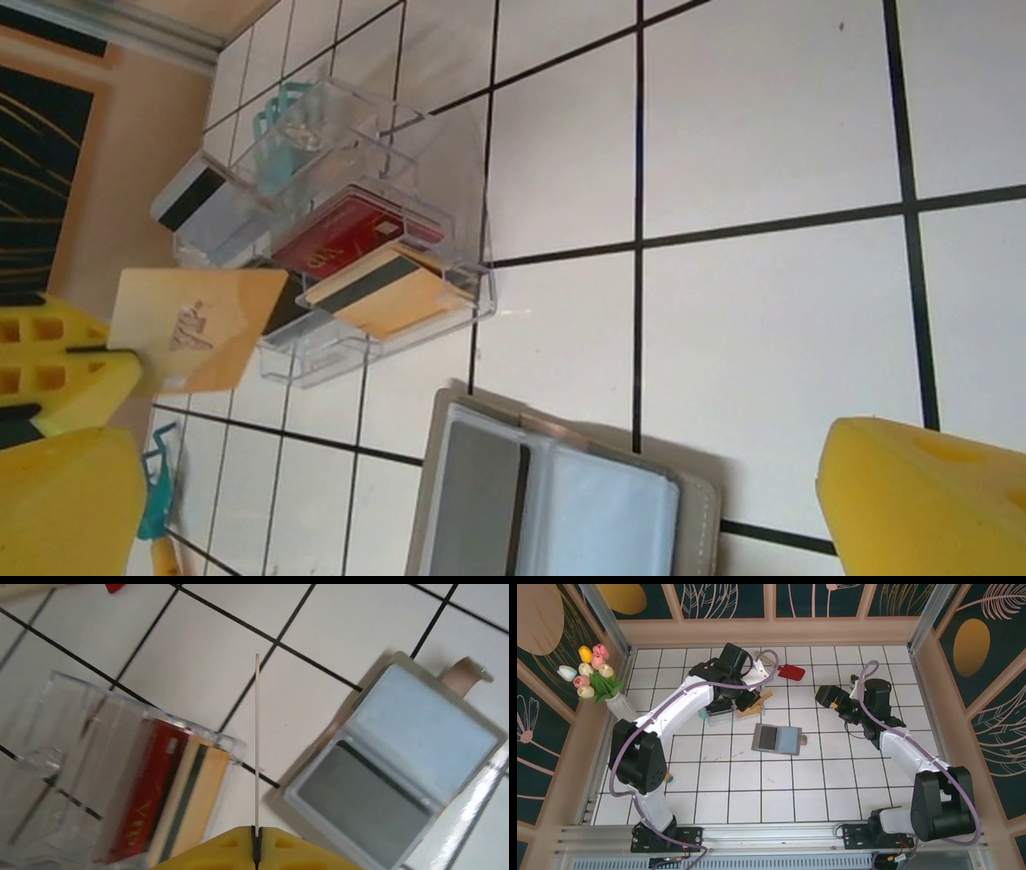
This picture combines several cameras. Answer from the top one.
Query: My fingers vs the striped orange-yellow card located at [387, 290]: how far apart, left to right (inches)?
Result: 1.6 inches left.
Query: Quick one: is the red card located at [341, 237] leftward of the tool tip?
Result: Yep.
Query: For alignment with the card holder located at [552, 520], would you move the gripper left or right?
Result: Right.
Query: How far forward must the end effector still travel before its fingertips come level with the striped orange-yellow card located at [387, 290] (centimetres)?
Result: 23.1 centimetres.
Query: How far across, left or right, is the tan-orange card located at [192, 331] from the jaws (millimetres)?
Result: 102 millimetres left.
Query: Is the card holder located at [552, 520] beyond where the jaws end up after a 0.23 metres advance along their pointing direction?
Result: Nope.
